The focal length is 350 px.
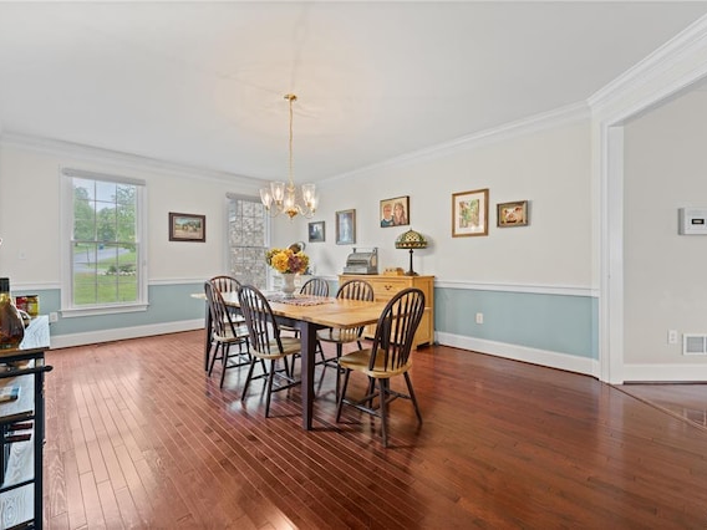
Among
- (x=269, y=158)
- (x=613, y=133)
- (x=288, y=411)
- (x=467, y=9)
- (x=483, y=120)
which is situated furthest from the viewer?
(x=269, y=158)

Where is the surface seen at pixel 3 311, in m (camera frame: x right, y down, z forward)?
(-1.42, 0.19, 1.41)

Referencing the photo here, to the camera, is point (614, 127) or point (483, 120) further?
point (483, 120)

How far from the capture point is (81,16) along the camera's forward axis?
2130 mm

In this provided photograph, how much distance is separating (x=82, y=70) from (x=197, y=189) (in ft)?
9.73

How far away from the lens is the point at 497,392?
9.84 feet

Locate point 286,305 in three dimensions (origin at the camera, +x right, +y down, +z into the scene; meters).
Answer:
(-0.57, 0.35, 2.99)

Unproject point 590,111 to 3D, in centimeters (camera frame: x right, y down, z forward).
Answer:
(229, -149, 334)

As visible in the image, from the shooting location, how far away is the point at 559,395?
115 inches

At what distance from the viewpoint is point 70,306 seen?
4.51 metres

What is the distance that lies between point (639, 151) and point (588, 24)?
159cm

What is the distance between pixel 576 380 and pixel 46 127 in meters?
6.17

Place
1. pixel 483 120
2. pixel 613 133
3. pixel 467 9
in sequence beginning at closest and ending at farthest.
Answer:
pixel 467 9 < pixel 613 133 < pixel 483 120

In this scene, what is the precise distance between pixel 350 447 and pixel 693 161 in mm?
3914

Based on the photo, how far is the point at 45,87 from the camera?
2.99 m

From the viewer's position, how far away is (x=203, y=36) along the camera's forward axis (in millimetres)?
2307

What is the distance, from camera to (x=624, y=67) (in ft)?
8.95

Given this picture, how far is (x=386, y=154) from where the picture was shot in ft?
16.2

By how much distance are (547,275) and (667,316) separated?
1.05 meters

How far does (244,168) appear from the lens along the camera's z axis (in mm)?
5605

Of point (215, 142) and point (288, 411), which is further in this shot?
point (215, 142)

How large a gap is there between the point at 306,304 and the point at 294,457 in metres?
1.30
